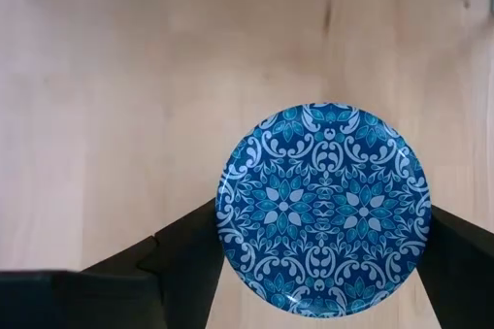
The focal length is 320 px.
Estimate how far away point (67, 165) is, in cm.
18.0
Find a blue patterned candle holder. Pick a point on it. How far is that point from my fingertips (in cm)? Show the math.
Where the fingertips would meet: pixel (316, 212), depth ~ 11.0 cm
Blue patterned candle holder: pixel (324, 199), depth ~ 8.8 cm
Forward = object depth - fingertip depth = 8.8 - 11.0 = -2.2 cm
Right of the fingertips ~ 0.0 cm
Down from the fingertips ~ -0.7 cm
Straight-line distance = sqrt(forward**2 + right**2 + down**2) = sqrt((-2.2)**2 + 0.0**2 + (-0.7)**2) = 2.3 cm
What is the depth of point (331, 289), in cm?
8.6
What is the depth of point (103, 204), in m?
0.18
